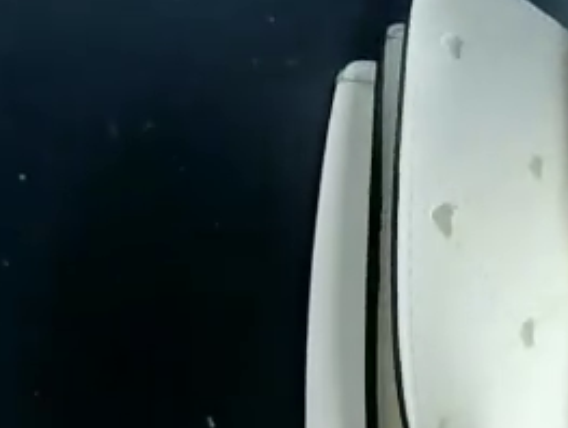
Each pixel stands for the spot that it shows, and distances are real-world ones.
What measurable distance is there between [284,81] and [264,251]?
0.06 m

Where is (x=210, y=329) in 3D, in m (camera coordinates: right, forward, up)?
(-0.023, 0.133, -0.032)

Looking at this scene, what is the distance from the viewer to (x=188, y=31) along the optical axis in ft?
0.52

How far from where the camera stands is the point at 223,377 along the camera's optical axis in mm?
130

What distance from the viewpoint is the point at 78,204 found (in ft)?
0.45

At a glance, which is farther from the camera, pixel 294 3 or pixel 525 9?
pixel 294 3

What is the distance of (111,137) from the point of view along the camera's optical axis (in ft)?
0.47

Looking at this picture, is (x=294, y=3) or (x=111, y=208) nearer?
(x=111, y=208)

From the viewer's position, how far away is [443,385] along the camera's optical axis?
9.4 centimetres

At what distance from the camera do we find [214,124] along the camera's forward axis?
5.94 inches

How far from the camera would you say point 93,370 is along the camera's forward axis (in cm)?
12.4

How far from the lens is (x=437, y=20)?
0.12 m

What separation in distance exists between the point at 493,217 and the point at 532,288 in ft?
0.08

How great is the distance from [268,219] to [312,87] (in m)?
0.05

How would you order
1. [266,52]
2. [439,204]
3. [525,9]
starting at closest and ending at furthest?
[439,204] → [525,9] → [266,52]

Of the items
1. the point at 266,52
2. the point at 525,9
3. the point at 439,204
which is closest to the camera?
the point at 439,204

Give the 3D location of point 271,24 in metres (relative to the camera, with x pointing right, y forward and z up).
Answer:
(-0.010, 0.165, 0.072)

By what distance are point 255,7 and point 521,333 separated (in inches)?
5.88

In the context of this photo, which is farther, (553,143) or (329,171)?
(329,171)

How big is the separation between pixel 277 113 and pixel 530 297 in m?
0.10

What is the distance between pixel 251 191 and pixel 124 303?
52 millimetres

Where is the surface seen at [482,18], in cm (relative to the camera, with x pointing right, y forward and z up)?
(5.2, 12.0, 6.2)

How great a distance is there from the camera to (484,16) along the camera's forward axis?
0.12m
